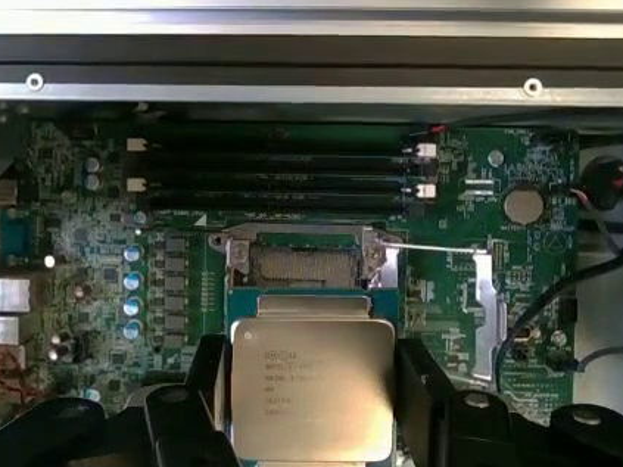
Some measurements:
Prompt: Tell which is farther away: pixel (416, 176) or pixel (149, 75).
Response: pixel (416, 176)

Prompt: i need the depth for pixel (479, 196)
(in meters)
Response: 0.314

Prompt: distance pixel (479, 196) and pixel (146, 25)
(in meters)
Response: 0.209

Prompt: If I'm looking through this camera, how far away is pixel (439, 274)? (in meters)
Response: 0.316

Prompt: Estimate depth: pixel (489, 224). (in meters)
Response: 0.315

